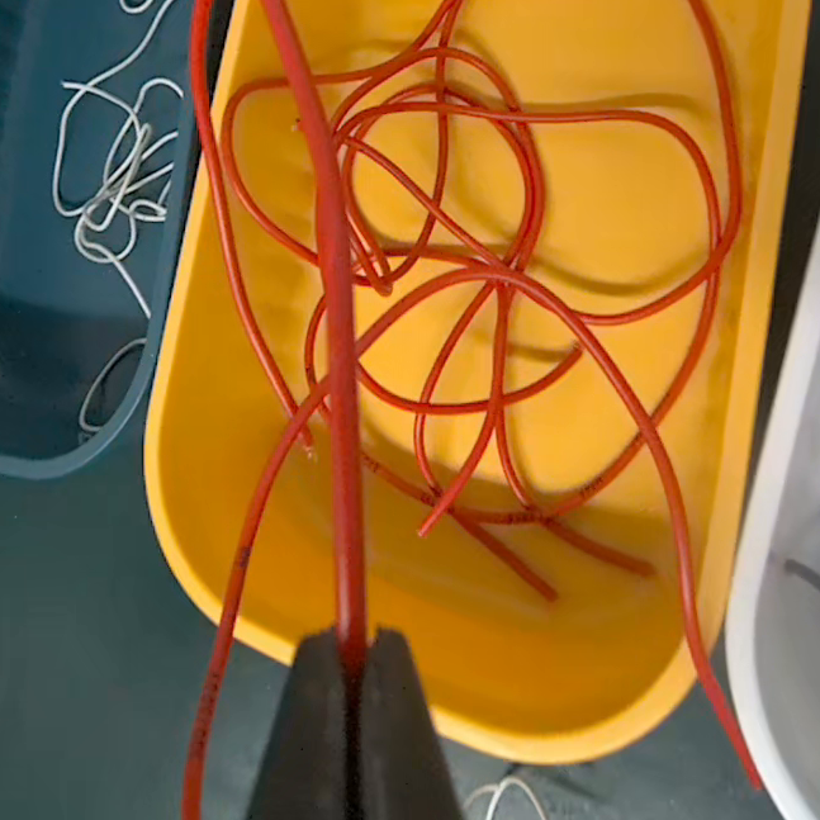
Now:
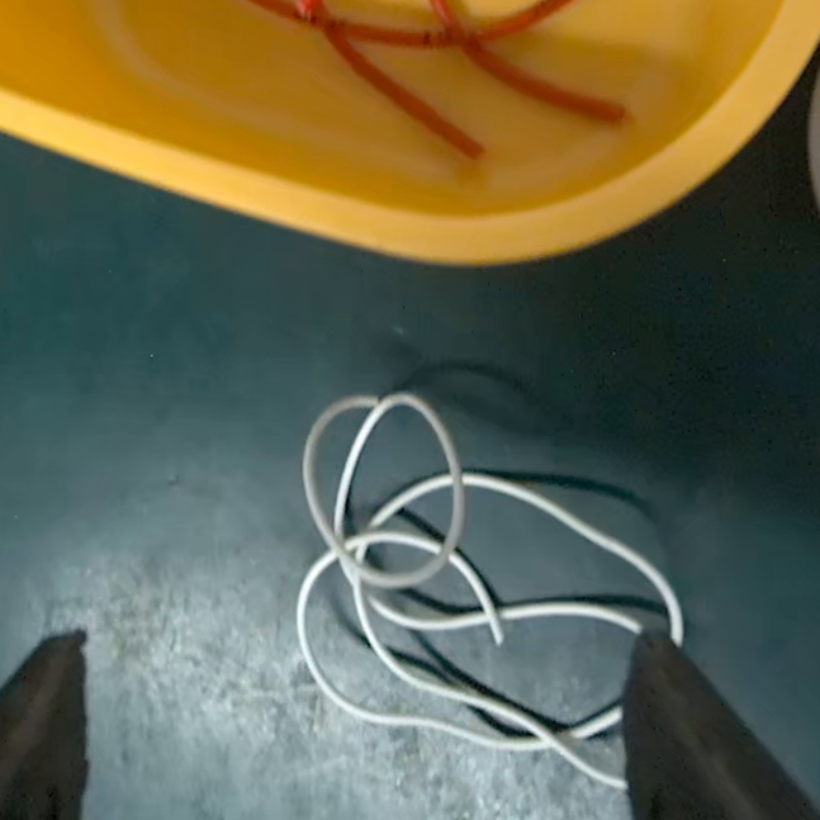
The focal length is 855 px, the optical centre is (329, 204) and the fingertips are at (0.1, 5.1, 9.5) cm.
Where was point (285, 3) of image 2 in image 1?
[418, 493]
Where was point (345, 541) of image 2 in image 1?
out of view
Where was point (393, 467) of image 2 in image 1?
out of view
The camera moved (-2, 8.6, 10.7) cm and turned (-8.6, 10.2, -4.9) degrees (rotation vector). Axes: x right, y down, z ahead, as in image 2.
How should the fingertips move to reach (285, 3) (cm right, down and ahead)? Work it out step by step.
In image 1: (418, 493)
Lens distortion: small, but non-square pixels can throw off triangulation
Estimated depth ≈ 19.1 cm
Right of the camera ≈ -1.0 cm
Down from the camera ≈ -4.2 cm
Offset = (right, down, depth) - fingertips = (-1.0, -4.2, 19.1) - (0.1, 5.1, 9.5) = (-1.1, -9.3, 9.6) cm
Would closing now pinch that exact spot? no
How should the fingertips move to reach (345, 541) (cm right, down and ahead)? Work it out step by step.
In image 1: out of view, so can't triangulate
Estimated depth ≈ 18.3 cm
Right of the camera ≈ 0.3 cm
Down from the camera ≈ 6.7 cm
Offset = (right, down, depth) - fingertips = (0.3, 6.7, 18.3) - (0.1, 5.1, 9.5) = (0.2, 1.6, 8.8) cm
Would closing now pinch that exact spot? no
